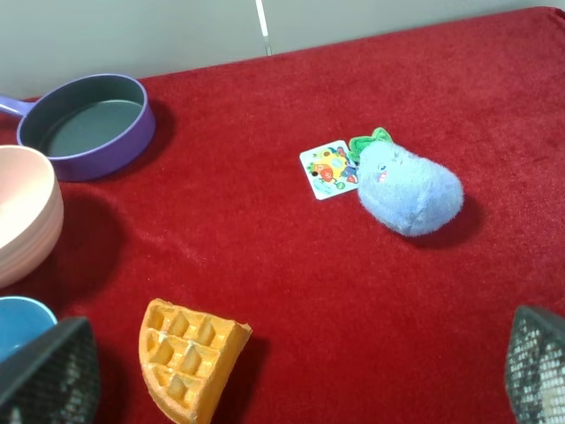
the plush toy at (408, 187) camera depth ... 427 mm
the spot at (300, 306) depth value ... 435 mm
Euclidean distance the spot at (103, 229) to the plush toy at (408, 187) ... 292 mm
